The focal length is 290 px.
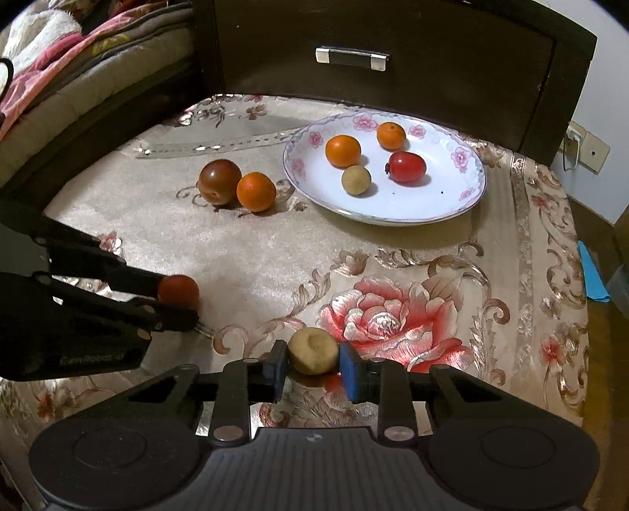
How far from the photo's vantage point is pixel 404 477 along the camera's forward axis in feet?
0.14

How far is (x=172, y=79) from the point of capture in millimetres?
357

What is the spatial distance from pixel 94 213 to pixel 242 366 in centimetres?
29.9

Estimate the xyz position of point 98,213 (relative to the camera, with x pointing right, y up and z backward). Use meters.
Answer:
(-0.246, 0.072, -0.255)

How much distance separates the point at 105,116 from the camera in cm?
28.5

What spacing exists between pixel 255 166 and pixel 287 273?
145mm

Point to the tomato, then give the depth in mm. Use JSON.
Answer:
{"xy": [179, 289], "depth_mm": 175}

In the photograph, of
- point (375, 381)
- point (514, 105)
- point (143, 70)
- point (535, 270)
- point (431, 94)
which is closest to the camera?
point (375, 381)

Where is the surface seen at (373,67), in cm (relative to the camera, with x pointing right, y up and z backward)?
(6.7, 24.4, -27.1)

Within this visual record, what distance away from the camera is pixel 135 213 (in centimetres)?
25.3

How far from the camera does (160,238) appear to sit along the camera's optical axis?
9.20 inches

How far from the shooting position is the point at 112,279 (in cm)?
15.1

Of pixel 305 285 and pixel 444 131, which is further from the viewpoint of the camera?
pixel 444 131

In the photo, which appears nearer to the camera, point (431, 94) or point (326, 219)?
point (326, 219)

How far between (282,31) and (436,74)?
20.7 centimetres

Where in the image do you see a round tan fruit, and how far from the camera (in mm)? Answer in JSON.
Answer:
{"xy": [312, 349], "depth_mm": 139}

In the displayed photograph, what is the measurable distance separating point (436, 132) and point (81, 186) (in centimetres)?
43.4

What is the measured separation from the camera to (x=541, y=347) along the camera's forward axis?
0.508ft

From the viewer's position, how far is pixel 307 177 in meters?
0.25

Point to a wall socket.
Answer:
[576,137]
